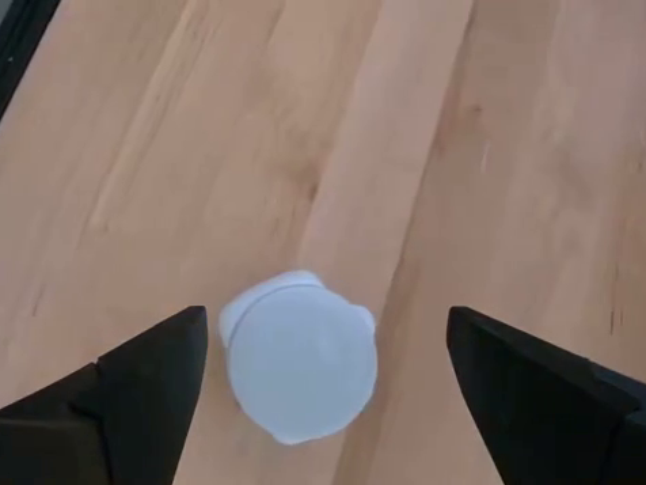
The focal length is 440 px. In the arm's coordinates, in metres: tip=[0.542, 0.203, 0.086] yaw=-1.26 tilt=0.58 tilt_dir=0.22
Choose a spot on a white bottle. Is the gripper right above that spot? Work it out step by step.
White bottle: pixel (297, 356)
Spot straight below the gripper: (330, 323)
Offset right in the picture ~ -0.008 m
Offset up in the picture ~ -0.009 m
Picture right, in the arm's axes = (cos(yaw), sin(yaw)) = (cos(-1.26), sin(-1.26)) = (0.306, -0.952)
Picture up, in the arm's axes = (-sin(yaw), cos(yaw)) = (0.952, 0.306)
Move = offset right * picture right + offset up * picture up = -0.008 * (0.306, -0.952) + (-0.009) * (0.952, 0.306) = (-0.011, 0.005) m
New position = tip + move = (0.542, 0.203) + (-0.011, 0.005) = (0.531, 0.208) m
Length of the move = sqrt((-0.011)**2 + 0.005**2) = 0.012 m
Lined up (within 0.02 m)? 0.012 < 0.02, so yes
